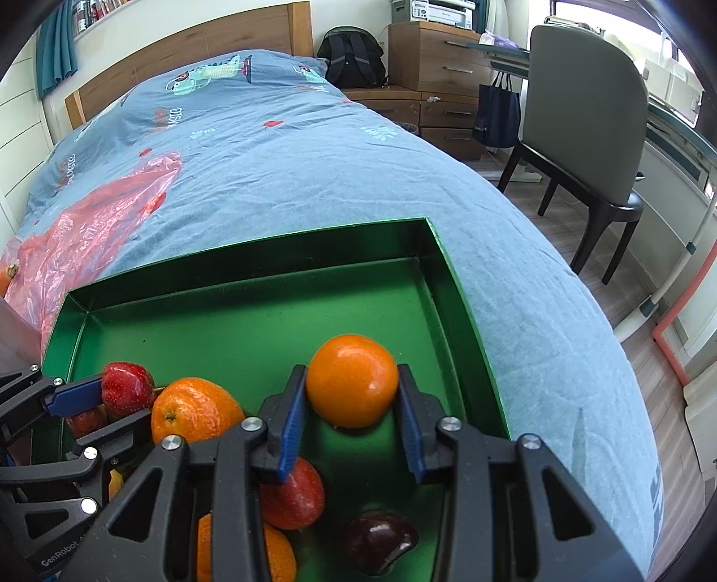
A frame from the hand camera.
Query: please estimate depth for the red apple at 294,498
Result: approx. 3 in
Query: please estimate depth for the green tray at 250,250
Result: approx. 6 in
Query: please estimate depth for the spot at pixel 409,307
Result: approx. 6 in
Query: please estimate depth for the spot at pixel 515,197
Result: approx. 46 in
Query: please estimate depth for the larger orange at 195,408
Result: approx. 3 in
Query: please estimate depth for the spot at pixel 385,139
Result: approx. 14 in
